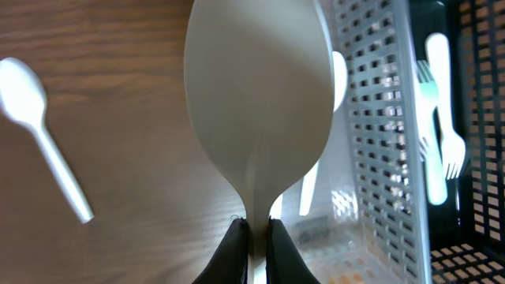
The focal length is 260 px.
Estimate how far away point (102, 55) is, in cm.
24.2
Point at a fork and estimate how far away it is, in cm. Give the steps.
Location: (427, 103)
Edges: (423, 61), (436, 204)
Apparent span = sqrt((436 - 423)**2 + (204 - 61)**2) = 144 px
Actual span ~ 16.0 cm
Depth = focal length * actual span / apparent span = 260 * 16.0 / 144 = 28.9 cm
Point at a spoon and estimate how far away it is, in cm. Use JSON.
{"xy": [24, 102], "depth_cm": 23.4}
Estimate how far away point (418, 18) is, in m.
0.27
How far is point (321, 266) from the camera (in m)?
0.29
